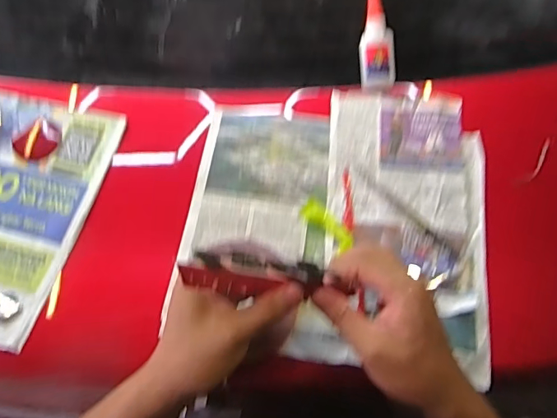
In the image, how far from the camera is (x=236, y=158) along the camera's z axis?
539mm

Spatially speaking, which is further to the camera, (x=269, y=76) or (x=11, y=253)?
(x=269, y=76)

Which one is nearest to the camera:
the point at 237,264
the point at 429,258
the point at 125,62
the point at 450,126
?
the point at 237,264

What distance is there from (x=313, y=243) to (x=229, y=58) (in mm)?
267

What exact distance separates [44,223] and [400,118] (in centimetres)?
43.0

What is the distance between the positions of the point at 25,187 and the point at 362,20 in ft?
1.497

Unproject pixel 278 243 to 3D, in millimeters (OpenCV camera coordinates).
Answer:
(0, 37, 499)

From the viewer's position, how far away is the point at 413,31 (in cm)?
57.3

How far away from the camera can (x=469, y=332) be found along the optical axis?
0.456 metres

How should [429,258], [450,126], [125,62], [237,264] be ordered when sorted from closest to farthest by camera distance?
1. [237,264]
2. [429,258]
3. [450,126]
4. [125,62]

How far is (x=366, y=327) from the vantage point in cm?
36.0

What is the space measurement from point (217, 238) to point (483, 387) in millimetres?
298

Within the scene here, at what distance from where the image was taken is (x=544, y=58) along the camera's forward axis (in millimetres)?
619

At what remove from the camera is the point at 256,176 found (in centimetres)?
52.9

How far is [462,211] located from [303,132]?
0.655ft

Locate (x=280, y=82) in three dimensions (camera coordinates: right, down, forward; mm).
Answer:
(3, -162, 585)

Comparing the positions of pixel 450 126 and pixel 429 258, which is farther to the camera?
pixel 450 126

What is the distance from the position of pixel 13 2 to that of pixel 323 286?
22.26 inches

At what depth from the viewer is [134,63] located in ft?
1.946

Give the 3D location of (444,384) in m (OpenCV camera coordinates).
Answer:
(0.125, 0.132, 0.351)

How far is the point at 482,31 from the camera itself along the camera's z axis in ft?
1.932

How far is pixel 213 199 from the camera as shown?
1.706 ft
